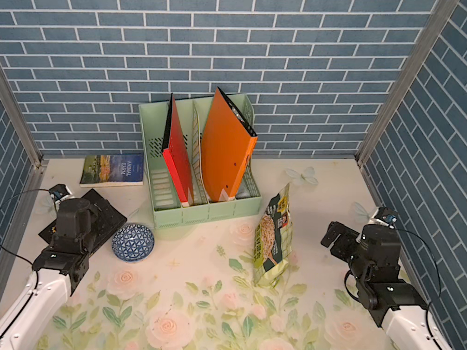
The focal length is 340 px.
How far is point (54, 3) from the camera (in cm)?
85.9
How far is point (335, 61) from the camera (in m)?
0.990
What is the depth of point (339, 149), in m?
1.256
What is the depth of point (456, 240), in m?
0.843
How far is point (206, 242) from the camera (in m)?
1.013
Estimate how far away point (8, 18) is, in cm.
88.7
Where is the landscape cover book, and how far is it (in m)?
(98, 170), 1.180 m
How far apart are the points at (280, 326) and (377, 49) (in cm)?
80.1
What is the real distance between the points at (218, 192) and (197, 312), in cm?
34.8
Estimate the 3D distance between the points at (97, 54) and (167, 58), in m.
0.196
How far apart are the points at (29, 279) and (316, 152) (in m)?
1.060
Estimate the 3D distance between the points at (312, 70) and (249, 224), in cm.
49.4
